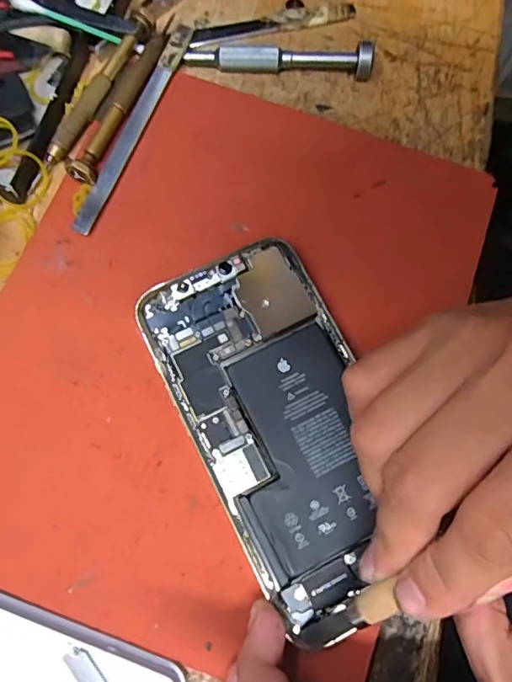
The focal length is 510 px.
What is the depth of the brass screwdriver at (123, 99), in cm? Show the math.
Edge pixels: (154, 31), (76, 180)
Actual span parallel to the image plane ≈ 8.4 cm
Span in the image = √((154 - 76)² + (180 - 31)²) = 168 px
Depth = focal length · actual span / span in the image = 510 · 8.4 / 168 = 25.5 cm
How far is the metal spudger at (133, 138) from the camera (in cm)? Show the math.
Edge pixels: (186, 26), (79, 232)
Actual span parallel to the image plane ≈ 11.7 cm
Span in the image = √((186 - 79)² + (232 - 26)²) = 232 px
Depth = focal length · actual span / span in the image = 510 · 11.7 / 232 = 25.7 cm
